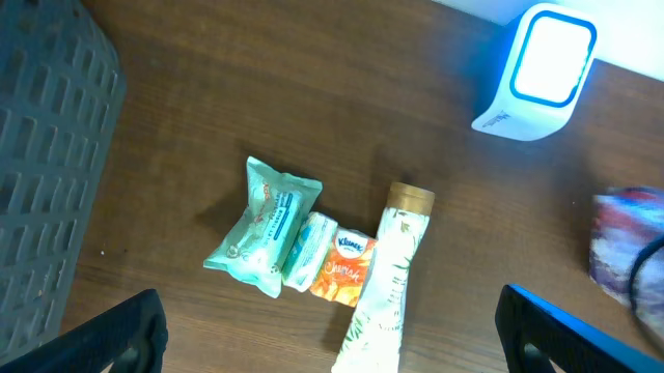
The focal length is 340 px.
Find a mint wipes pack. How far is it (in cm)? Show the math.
Location: (250, 254)
Edges: (240, 280), (286, 173)
Span in the image = √((286 - 240)² + (280 - 173)²) = 116 px
Real span ≈ 11.6 cm
Distance = focal length · real span / span in the image = 340 · 11.6 / 116 = 34.0 cm
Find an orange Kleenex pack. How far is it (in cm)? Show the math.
Location: (342, 274)
Edges: (332, 300), (355, 231)
Span in the image = √((355 - 332)² + (300 - 231)²) = 73 px
Real span ≈ 7.4 cm
Distance = focal length · real span / span in the image = 340 · 7.4 / 73 = 34.5 cm
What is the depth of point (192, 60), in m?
0.368
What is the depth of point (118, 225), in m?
0.346
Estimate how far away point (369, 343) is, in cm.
34.1
